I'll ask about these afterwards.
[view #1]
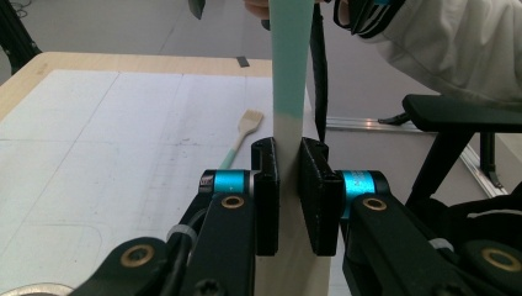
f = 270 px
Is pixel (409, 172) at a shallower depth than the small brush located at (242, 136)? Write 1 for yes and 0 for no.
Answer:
0
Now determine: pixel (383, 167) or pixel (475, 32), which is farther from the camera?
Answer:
Pixel (383, 167).
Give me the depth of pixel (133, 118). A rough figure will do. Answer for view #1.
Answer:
43 cm.
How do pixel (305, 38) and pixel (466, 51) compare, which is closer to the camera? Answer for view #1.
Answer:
Pixel (305, 38).
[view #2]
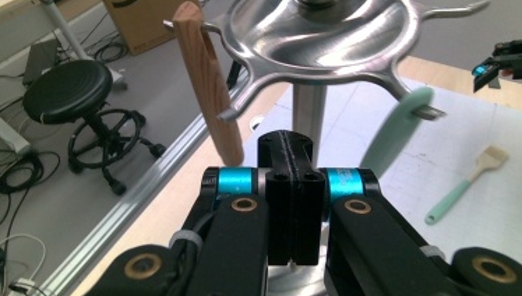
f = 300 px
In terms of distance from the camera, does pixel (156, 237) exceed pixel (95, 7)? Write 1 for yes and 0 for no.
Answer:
0
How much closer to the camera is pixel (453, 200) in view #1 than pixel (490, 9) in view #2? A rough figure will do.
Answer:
63 cm.
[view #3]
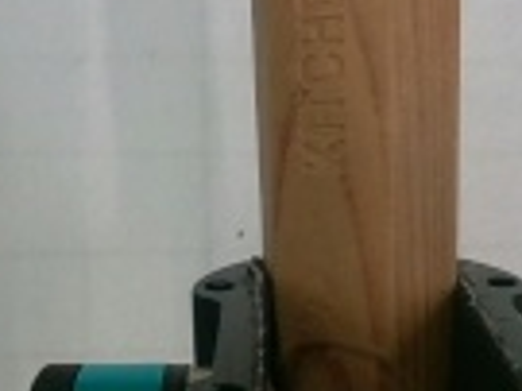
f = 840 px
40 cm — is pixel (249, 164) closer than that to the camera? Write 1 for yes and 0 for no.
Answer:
1
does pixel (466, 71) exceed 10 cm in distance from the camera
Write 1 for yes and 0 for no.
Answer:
1
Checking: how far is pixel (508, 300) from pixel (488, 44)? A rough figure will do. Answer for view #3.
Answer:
10 cm.
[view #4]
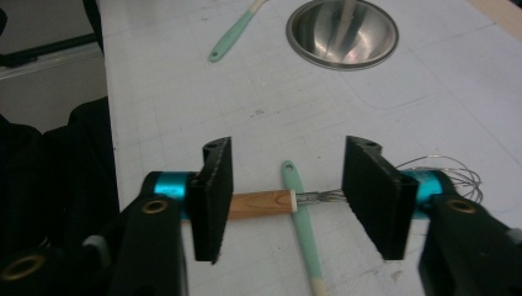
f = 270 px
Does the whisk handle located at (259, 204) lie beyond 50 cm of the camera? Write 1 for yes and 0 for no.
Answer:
0
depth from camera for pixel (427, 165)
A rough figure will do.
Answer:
26 cm.
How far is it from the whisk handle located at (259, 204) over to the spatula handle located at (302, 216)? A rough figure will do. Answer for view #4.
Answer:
4 cm.
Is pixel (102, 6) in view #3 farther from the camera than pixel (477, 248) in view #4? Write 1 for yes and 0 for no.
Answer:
1
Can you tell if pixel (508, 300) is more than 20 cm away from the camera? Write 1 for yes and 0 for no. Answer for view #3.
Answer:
0
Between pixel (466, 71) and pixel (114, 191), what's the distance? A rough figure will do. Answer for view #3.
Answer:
8 cm.
